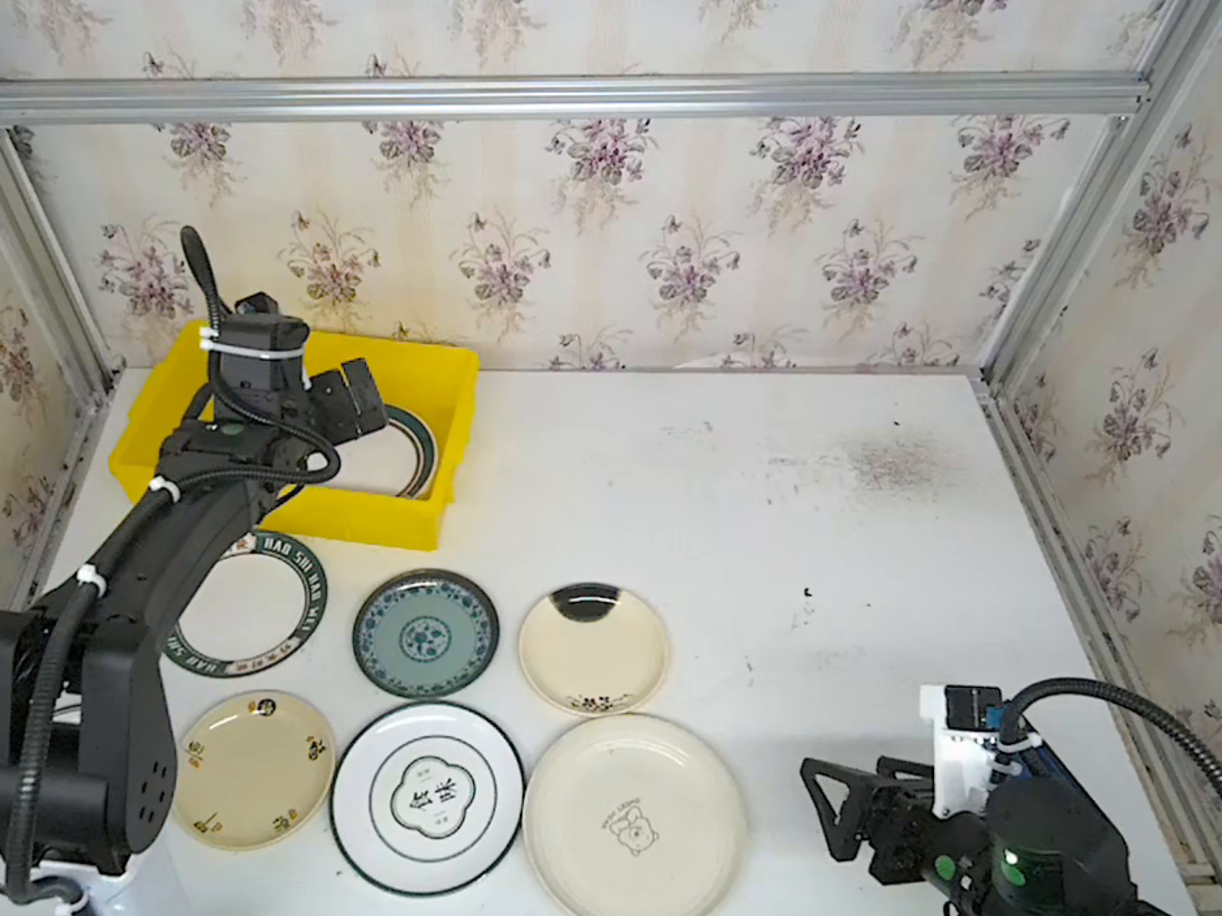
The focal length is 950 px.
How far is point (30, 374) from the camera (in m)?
1.127
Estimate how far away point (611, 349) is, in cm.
127.0
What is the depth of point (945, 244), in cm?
116.1
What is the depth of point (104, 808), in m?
0.479
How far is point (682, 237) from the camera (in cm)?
116.2
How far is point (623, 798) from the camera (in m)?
0.876
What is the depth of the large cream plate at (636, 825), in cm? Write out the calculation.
Edge pixels: (523, 825), (748, 825)
Real size ≈ 20.2 cm
Size in the image = 748 − 523 = 225 px
Distance = focal length × real size ÷ size in the image = 950 × 20.2 ÷ 225 = 85.3 cm
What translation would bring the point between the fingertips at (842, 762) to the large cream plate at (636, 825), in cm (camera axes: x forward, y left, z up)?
10.2, 15.2, -8.8
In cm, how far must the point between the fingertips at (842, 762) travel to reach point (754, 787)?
14.6
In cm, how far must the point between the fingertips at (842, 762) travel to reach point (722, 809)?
14.9
